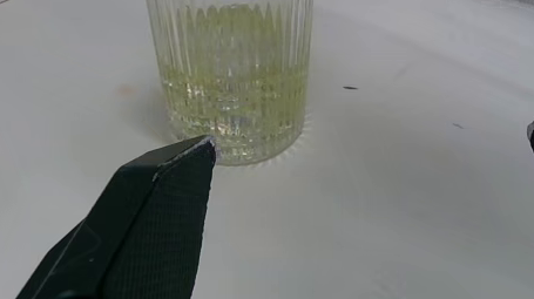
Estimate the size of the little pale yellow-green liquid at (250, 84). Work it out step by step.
Physical size ≈ 6.5 cm
Edge pixels: (162, 84), (305, 84)
Size in the image = 305 - 162 = 143 px
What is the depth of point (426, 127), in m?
0.244
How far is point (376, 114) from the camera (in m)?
0.250
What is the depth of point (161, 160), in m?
0.080
